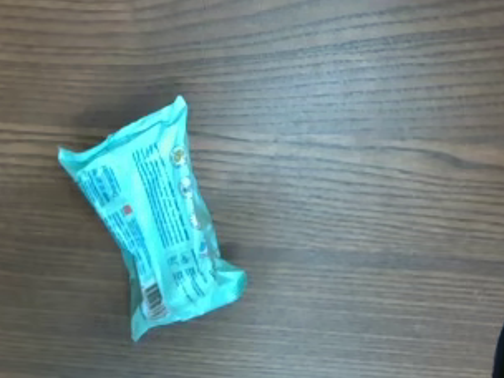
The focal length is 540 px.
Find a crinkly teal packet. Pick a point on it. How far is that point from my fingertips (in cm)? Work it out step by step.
Where the fingertips would meet: pixel (198, 341), depth: about 9.5 cm
Crinkly teal packet: pixel (131, 174), depth: about 31.6 cm
Ahead = object depth - fingertip depth = 31.6 - 9.5 = 22.1 cm
Right of the fingertips: about -4.1 cm
Down from the fingertips: about -2.0 cm
Total distance = sqrt(ahead^2 + right^2 + down^2) = sqrt(22.1^2 + (-4.1)^2 + (-2.0)^2) = 22.6 cm
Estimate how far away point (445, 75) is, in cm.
34.2
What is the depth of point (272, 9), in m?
0.34
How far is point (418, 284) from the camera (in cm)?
34.2
